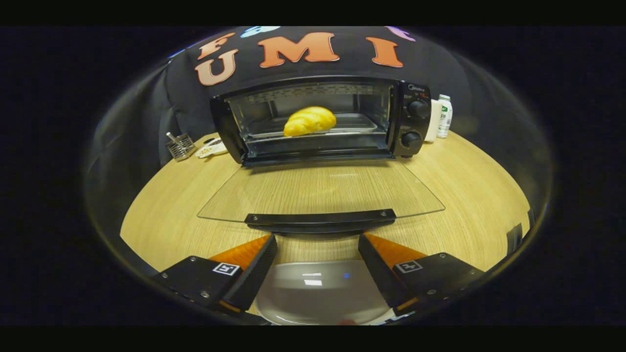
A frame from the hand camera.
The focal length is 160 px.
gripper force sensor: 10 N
quick check: the spot at pixel <415, 170> or the spot at pixel <385, 217> closer to cam? Answer: the spot at pixel <385, 217>
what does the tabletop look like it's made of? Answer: it looks like light wood, or something with a wood-grain finish.
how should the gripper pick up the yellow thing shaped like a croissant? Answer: grip it gently around the middle so it doesn't get squashed, and keep clear of the metal around it.
quick check: the spot at pixel <386, 115> or the white dish at <211, 148> closer to cam? Answer: the spot at pixel <386, 115>
Please tell me the depth of the spot at pixel <280, 75> as seen from the camera. (in centimetres) Answer: 60.9 centimetres
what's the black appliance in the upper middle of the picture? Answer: a toaster oven
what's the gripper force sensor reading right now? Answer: 10 N
Which of the two, the spot at pixel <439, 219> or the spot at pixel <218, 84>, is further from the camera? Answer: the spot at pixel <218, 84>
